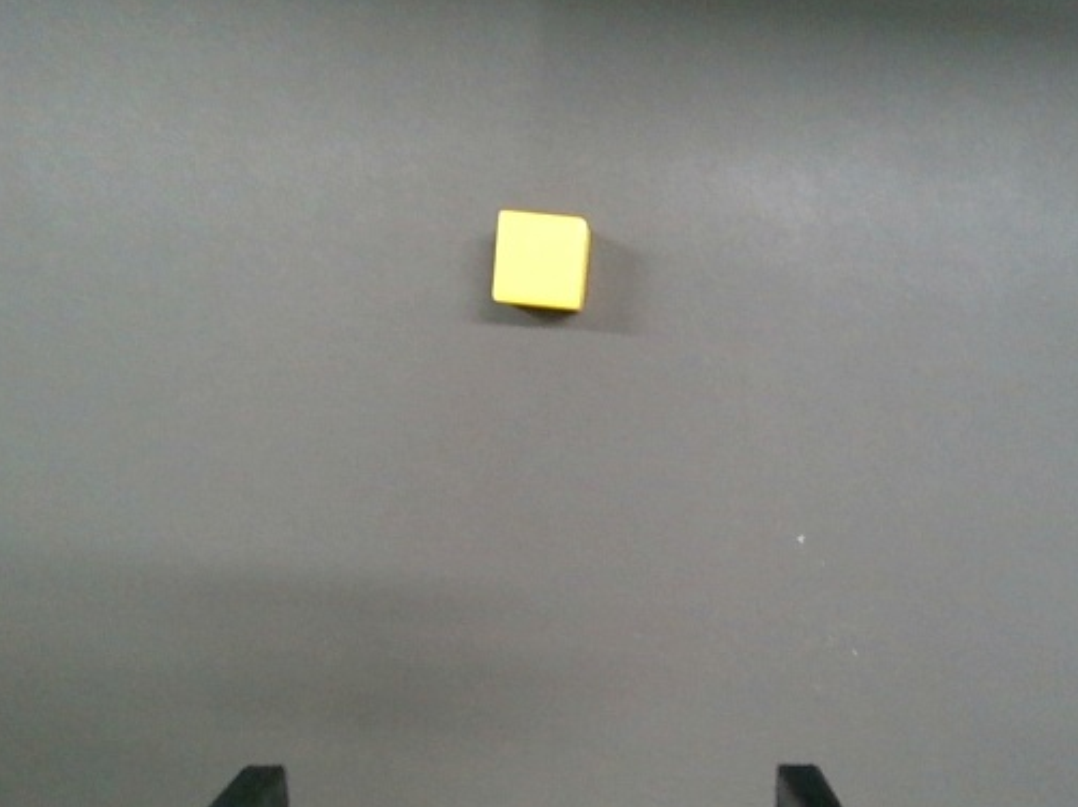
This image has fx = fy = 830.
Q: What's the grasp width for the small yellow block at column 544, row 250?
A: Around 5.1 centimetres across.
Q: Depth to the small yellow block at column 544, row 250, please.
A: About 46.7 centimetres from the camera.
